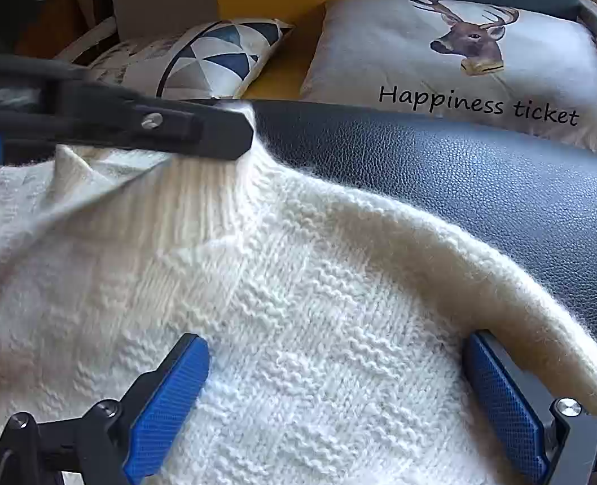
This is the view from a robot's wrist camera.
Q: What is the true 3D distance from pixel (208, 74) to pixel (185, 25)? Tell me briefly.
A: The distance of pixel (208, 74) from pixel (185, 25) is about 36.0 centimetres.
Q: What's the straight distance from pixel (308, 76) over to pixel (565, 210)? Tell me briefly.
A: Pixel (308, 76) and pixel (565, 210) sit about 43.2 centimetres from each other.
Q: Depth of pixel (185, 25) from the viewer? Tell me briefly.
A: From the lens, pixel (185, 25) is about 70.8 centimetres away.
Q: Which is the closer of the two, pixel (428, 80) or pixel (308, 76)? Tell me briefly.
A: From the camera's viewpoint, the closer of pixel (428, 80) and pixel (308, 76) is pixel (428, 80).
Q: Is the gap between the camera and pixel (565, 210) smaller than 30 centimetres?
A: yes
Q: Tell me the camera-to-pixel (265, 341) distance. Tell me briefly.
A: The depth of pixel (265, 341) is 11.8 centimetres.
